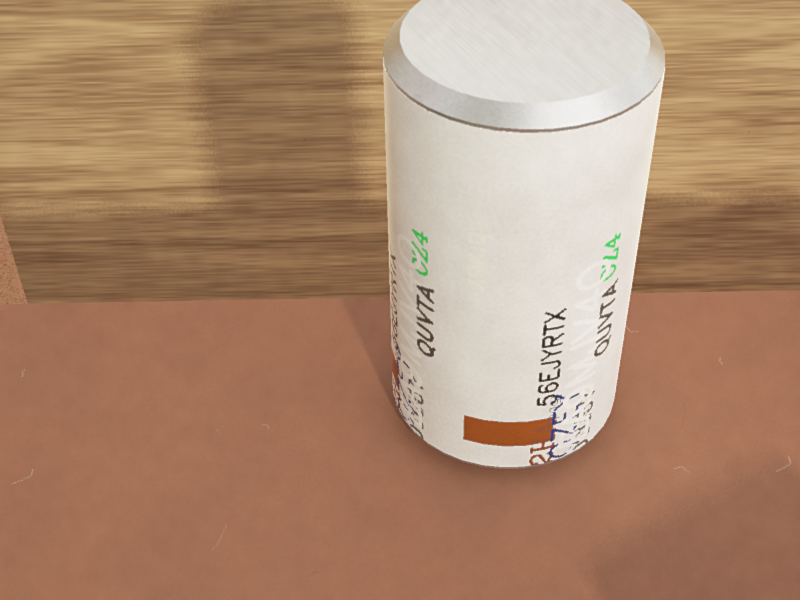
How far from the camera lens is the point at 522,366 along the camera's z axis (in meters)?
0.307

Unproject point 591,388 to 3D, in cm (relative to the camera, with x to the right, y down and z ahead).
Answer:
(5.2, 2.4, 32.4)

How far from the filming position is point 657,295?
392mm

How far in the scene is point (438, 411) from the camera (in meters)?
0.328

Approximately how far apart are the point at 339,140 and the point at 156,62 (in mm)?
107

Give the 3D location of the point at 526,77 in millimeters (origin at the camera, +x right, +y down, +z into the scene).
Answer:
(28, -49, 265)

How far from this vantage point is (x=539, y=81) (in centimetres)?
26.4

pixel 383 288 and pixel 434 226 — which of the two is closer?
pixel 434 226

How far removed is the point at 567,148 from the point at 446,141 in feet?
0.088

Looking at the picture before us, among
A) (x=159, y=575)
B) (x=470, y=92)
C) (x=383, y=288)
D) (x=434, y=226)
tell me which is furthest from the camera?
(x=383, y=288)

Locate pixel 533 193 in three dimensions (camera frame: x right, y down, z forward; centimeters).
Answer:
(3.0, -2.4, 26.9)

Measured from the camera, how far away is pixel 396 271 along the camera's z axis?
313 millimetres

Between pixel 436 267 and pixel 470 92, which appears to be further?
pixel 436 267

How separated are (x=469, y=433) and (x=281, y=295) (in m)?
0.426

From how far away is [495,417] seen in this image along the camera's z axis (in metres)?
0.320

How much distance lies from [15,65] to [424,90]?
1.396 feet

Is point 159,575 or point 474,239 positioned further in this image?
point 159,575

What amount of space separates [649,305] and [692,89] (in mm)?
289

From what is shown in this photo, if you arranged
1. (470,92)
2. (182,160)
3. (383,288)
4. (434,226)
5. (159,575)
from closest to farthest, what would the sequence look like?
(470,92) < (434,226) < (159,575) < (182,160) < (383,288)

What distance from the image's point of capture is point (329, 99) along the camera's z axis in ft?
2.116

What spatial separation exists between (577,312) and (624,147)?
1.86 inches

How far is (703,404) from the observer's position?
357 millimetres

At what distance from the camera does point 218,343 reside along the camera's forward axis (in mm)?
379
